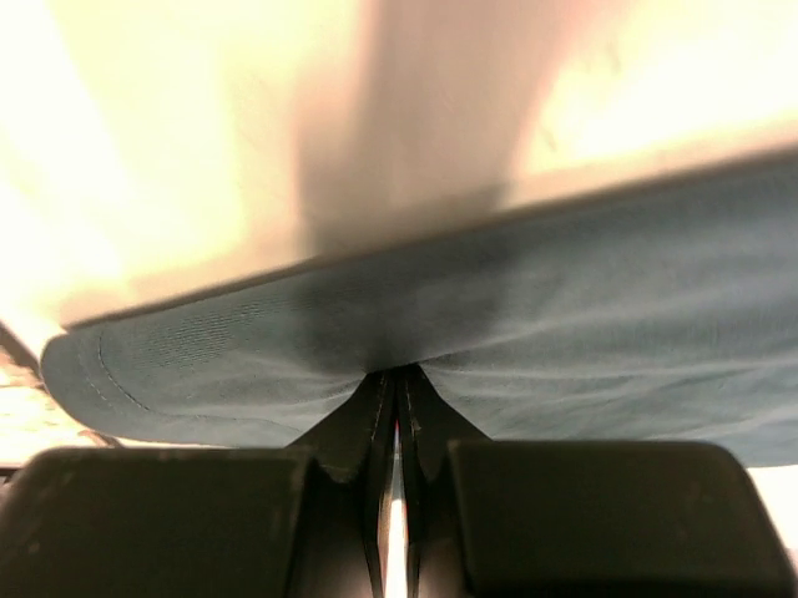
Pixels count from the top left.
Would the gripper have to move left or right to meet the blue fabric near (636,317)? Going by the photo, right.
